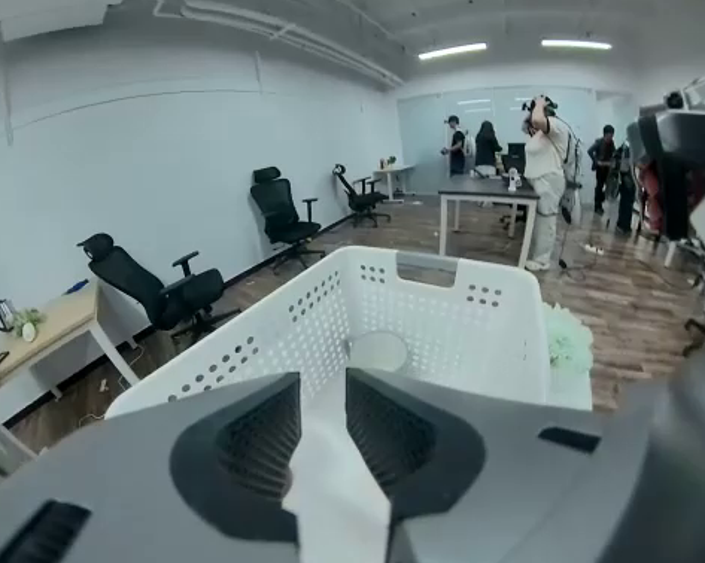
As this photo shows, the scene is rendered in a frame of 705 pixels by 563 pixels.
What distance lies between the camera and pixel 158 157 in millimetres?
1397

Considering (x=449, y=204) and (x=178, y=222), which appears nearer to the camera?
(x=178, y=222)

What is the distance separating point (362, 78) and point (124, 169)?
448.9 centimetres

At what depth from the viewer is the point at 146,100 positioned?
3.681ft

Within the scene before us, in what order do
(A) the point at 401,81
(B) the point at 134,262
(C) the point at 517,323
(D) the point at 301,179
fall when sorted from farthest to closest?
(A) the point at 401,81 > (D) the point at 301,179 > (B) the point at 134,262 > (C) the point at 517,323

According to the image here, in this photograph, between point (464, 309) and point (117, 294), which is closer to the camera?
point (464, 309)

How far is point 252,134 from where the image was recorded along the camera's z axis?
211.6 cm

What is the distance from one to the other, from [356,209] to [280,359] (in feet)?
11.26

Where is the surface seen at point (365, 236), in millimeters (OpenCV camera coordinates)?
(202, -658, 3245)

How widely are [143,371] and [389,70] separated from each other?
653.5 cm

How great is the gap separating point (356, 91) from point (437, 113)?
6.454ft

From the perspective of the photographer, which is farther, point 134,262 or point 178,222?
point 178,222

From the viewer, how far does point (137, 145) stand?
1.21m

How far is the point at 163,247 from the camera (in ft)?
5.44

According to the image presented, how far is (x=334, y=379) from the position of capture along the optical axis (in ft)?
1.22

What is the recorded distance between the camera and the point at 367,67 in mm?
2979

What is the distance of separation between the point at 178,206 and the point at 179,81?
1.27 meters

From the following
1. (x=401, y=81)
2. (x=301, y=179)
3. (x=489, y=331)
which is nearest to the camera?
(x=489, y=331)

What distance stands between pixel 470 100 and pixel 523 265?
427.5cm

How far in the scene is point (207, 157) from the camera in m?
1.79

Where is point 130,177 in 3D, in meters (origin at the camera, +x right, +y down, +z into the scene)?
(-1.860, -0.853, 1.251)

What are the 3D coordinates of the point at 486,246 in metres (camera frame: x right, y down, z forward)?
(1.583, -0.385, 2.486)

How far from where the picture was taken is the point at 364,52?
10.039 feet
